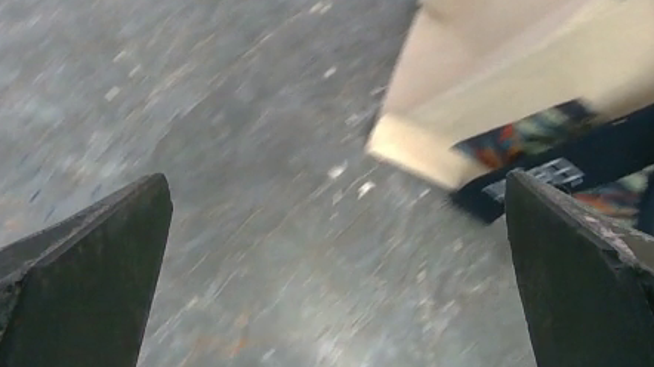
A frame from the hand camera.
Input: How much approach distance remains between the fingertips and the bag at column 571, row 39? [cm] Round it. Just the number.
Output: 11
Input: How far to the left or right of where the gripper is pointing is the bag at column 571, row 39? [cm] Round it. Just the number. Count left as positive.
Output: -11
